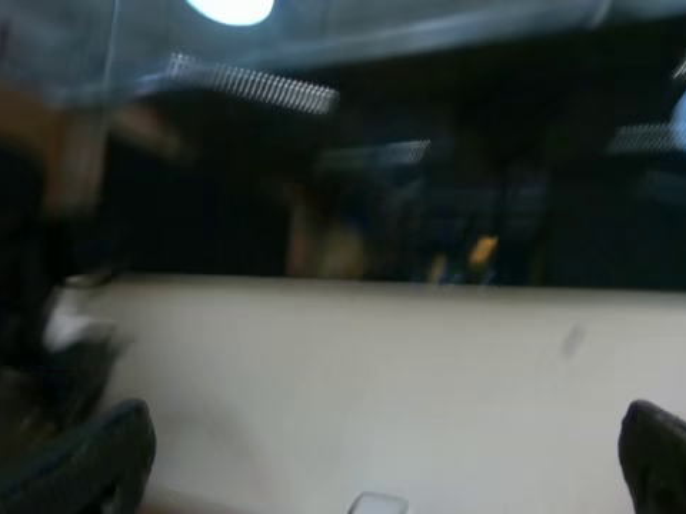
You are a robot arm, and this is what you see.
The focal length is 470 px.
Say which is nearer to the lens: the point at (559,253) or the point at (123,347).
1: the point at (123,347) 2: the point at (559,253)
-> 2: the point at (559,253)
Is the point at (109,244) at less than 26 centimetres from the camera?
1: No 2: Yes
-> 1: No
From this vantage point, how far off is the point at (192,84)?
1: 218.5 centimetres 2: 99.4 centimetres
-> 2: 99.4 centimetres
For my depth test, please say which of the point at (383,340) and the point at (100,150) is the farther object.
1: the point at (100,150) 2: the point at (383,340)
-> 1: the point at (100,150)
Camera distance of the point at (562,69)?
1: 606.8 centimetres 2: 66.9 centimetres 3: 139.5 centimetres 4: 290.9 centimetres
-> 2: 66.9 centimetres
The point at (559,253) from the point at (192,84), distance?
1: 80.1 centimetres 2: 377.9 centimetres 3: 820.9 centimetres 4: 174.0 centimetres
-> 1: 80.1 centimetres
